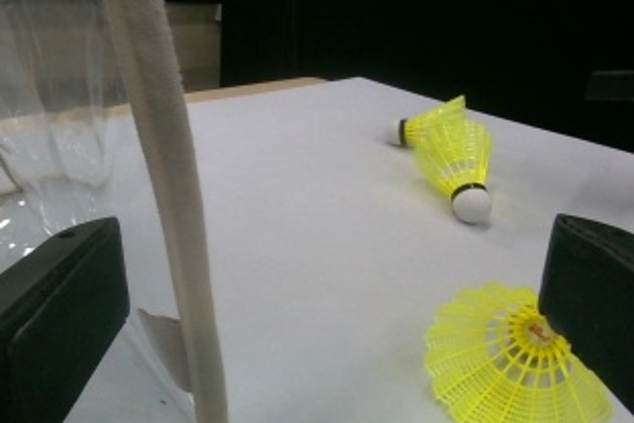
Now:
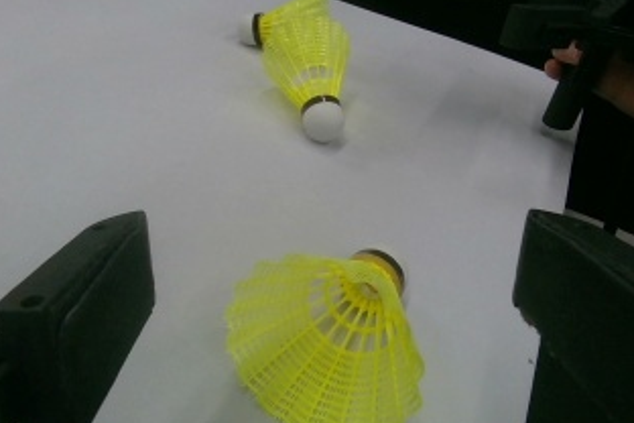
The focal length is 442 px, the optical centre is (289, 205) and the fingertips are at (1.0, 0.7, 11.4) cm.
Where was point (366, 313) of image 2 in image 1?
[536, 357]
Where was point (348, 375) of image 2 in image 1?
[527, 404]
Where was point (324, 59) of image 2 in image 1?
[471, 154]
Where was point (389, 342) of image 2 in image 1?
[565, 377]
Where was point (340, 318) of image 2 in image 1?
[512, 359]
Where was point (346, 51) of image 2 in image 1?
[489, 148]
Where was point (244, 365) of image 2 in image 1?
[437, 382]
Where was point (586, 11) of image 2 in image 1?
out of view
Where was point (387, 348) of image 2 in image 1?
[564, 382]
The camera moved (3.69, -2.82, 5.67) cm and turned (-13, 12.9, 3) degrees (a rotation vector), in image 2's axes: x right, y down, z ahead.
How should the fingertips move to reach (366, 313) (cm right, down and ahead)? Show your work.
In image 1: (536, 357)
Lens distortion: small
Corrected for the turn = (536, 357) rotated by (13, -12.9, -3) degrees = (414, 234)
Parallax in y = 234 - 313 = -79 px
Pixels from centre = 234 - 205 = 29 px
Depth = (focal length * move down - pixels from centre * move ahead) / parallax = (442 * (-2.82) - 29 * 5.67) / (-79) = (-1246.44 - 164.43) / (-79) = -1410.87 / (-79) = 17.9 cm
Right of the camera = (x - centre x) * depth / focal length = (366 - 289) * 17.9 / 442 = 3.1 cm
Down from the camera = (y - centre y) * depth / focal length = (313 - 205) * 17.9 / 442 = 4.4 cm
Offset = (right, down, depth) - fingertips = (3.1, 4.4, 17.9) - (1.0, 0.7, 11.4) = (2.1, 3.7, 6.5) cm
Would the fingertips close on that exact spot? no
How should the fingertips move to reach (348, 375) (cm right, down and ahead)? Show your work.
In image 1: (527, 404)
Lens distortion: small
Corrected for the turn = (527, 404) rotated by (13, -12.9, -3) degrees = (406, 273)
Parallax in y = 273 - 375 = -102 px
Pixels from centre = 273 - 205 = 68 px
Depth = (focal length * move down - pixels from centre * move ahead) / parallax = (442 * (-2.82) - 68 * 5.67) / (-102) = (-1246.44 - 385.56) / (-102) = -1632 / (-102) = 16.0 cm
Right of the camera = (x - centre x) * depth / focal length = (348 - 289) * 16.0 / 442 = 2.1 cm
Down from the camera = (y - centre y) * depth / focal length = (375 - 205) * 16.0 / 442 = 6.2 cm
Offset = (right, down, depth) - fingertips = (2.1, 6.2, 16.0) - (1.0, 0.7, 11.4) = (1.1, 5.5, 4.6) cm
Would the fingertips close on that exact spot? no
